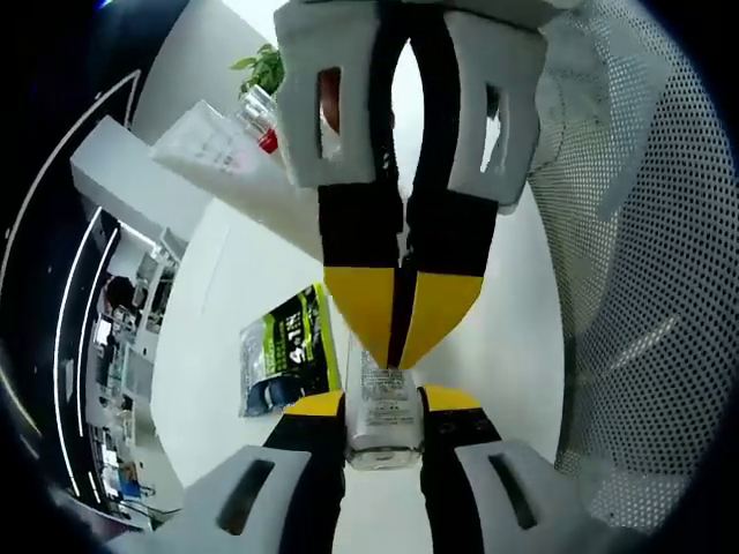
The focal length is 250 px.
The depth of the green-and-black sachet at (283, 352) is 0.228 meters.
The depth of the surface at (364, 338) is 0.079 meters.
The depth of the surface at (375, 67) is 0.047 meters.
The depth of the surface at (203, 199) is 2.250 meters.
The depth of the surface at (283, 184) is 0.143 meters.
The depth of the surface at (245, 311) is 0.308 meters.
